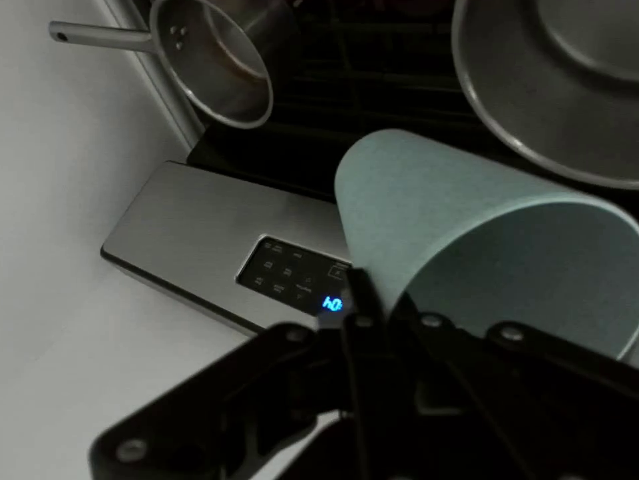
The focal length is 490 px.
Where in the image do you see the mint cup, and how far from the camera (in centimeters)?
(419,181), 16.9 centimeters

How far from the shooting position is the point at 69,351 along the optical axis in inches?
29.28

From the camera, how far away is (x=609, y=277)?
0.580ft

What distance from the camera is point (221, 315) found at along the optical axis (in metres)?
0.566

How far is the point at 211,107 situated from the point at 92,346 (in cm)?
43.6

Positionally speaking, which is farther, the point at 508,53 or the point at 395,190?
the point at 508,53

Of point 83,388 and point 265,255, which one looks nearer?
point 265,255

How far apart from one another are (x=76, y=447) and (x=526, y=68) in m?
0.711

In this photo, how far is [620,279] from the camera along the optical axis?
0.173 meters

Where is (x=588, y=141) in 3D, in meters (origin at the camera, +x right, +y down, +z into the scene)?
(0.184, -0.068, 0.351)

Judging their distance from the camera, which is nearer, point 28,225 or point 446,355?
point 446,355

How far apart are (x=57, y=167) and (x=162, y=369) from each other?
33.1 centimetres

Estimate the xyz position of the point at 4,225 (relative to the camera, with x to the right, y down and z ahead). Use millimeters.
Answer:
(-430, -20, 637)

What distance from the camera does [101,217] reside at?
75.8 cm

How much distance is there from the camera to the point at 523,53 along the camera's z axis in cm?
36.2

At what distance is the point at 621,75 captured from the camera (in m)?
0.363

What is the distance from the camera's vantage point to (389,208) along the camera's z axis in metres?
0.168

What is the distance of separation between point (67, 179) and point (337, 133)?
0.404m
